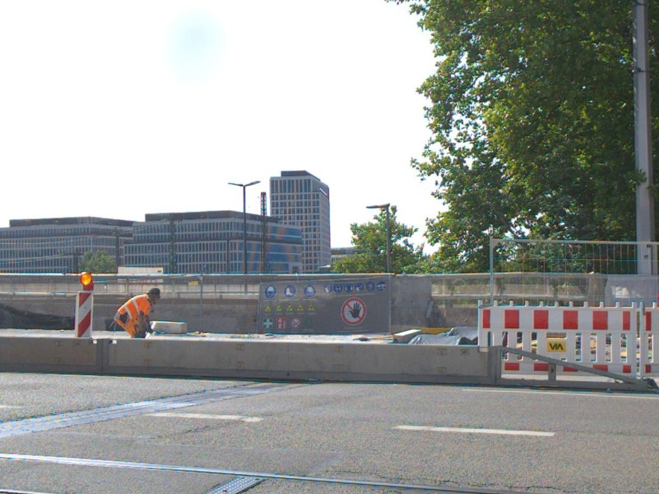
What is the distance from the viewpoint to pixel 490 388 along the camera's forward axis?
12.3 m

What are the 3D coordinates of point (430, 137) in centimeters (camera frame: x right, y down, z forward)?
(319, -330, 2988)

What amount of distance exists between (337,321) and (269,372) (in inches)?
378

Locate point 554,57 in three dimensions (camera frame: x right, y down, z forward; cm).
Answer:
(525, -422, 2206)

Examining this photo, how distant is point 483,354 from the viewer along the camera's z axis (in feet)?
42.9

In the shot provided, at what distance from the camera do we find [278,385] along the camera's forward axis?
42.2ft

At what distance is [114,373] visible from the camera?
47.6 feet

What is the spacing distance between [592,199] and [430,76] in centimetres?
670

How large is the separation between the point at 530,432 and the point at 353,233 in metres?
58.4

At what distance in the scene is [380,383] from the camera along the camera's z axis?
1296 cm

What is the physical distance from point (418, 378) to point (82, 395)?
4.52 meters

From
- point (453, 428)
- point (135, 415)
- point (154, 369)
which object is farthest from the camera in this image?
point (154, 369)

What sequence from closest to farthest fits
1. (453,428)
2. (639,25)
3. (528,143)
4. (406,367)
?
(453,428), (406,367), (639,25), (528,143)

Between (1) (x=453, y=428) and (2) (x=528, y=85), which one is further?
(2) (x=528, y=85)

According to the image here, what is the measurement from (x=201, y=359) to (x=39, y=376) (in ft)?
7.85

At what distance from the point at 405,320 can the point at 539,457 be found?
51.2 feet

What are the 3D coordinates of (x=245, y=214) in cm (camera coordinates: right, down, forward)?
(-442, -162, 5025)

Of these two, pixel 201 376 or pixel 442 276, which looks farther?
pixel 442 276

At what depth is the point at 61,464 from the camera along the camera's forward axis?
24.0ft

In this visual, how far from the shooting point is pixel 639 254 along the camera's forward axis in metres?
21.8

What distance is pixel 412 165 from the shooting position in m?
28.4

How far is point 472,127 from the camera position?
29.9 meters

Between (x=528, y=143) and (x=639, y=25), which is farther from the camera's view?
(x=528, y=143)
